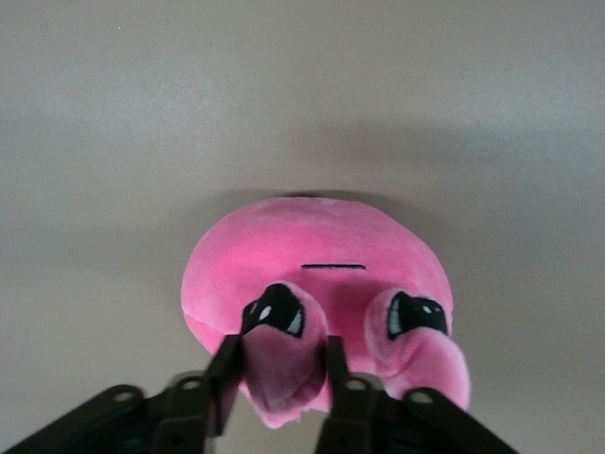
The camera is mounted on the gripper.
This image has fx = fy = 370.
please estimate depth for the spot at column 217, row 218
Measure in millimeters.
about 314 millimeters
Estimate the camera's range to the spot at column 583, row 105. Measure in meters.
about 0.291 meters
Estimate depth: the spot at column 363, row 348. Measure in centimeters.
about 17.9 centimeters
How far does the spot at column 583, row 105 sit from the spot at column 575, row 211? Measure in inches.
about 3.5 inches
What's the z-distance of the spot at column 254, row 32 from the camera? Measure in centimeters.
about 27.4 centimeters
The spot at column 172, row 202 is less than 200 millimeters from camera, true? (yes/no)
no
